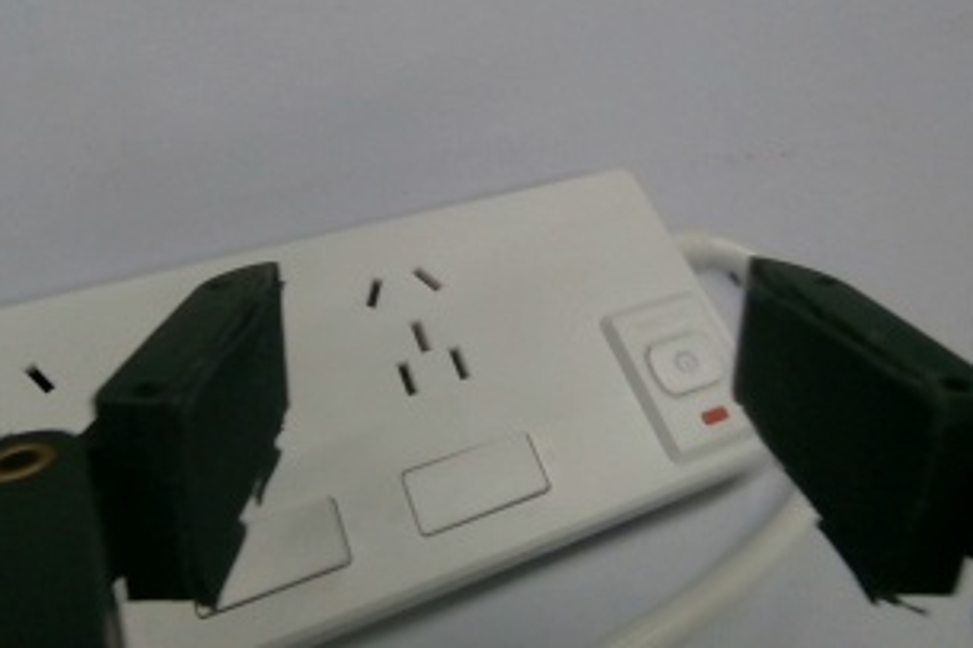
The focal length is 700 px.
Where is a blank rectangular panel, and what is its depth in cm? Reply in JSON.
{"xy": [476, 477], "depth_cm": 14.6}
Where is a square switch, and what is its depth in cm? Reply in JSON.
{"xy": [677, 362], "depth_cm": 16.6}
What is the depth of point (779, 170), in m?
0.242
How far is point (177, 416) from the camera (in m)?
0.066
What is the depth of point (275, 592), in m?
0.130
